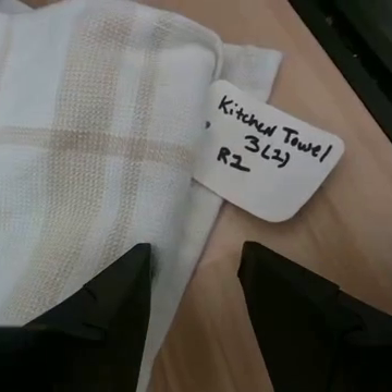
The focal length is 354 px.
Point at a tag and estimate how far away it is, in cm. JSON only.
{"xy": [266, 154], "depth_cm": 10.4}
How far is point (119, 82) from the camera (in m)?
0.119
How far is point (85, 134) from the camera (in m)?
0.118
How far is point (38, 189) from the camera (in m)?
0.119
